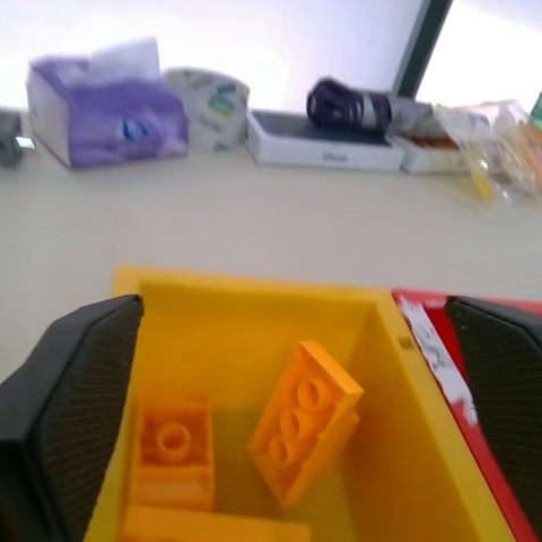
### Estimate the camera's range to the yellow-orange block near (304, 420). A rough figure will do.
17 centimeters

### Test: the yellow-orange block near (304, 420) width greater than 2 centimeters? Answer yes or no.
yes

